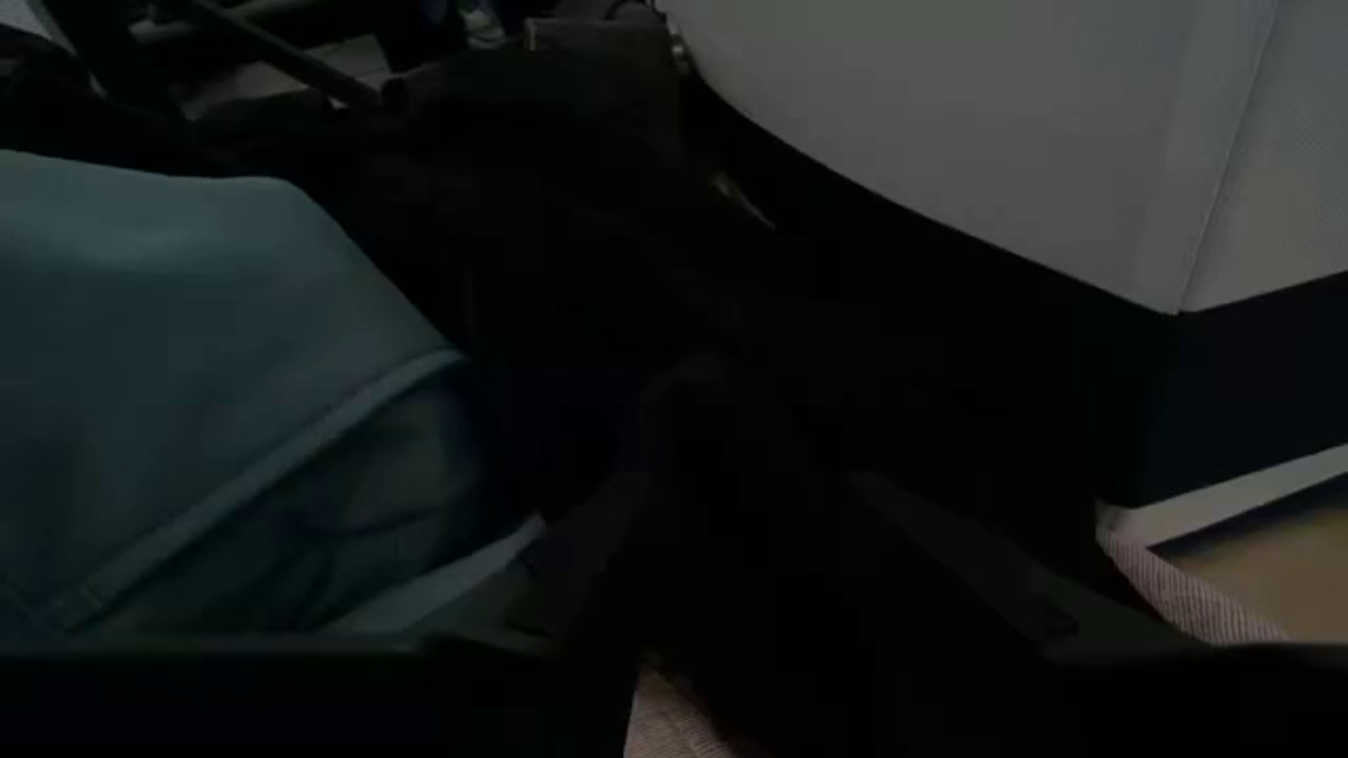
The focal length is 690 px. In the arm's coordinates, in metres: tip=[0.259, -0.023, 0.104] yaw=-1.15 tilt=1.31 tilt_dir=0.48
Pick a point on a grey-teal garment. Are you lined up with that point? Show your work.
Grey-teal garment: pixel (236, 424)
Where the gripper would land if lowered straight down: (783, 706)
Offset right in the image ≈ -0.113 m
Offset up in the image ≈ 0.041 m
Image right, in the arm's axes = (cos(yaw), sin(yaw)) = (cos(-1.15), sin(-1.15)) = (0.408, -0.913)
Image up, in the arm's axes = (-sin(yaw), cos(yaw)) = (0.913, 0.408)
Move = offset right × image right + offset up × image up = -0.113 × (0.408, -0.913) + 0.041 × (0.913, 0.408) = (-0.009, 0.120) m
Target = tip + move = (0.259, -0.023) + (-0.009, 0.120) = (0.250, 0.097) m
Length of the move = √((-0.009)² + 0.120²) = 0.120 m
Lined up (within 0.02 m)? 0.120 ≥ 0.02, so no
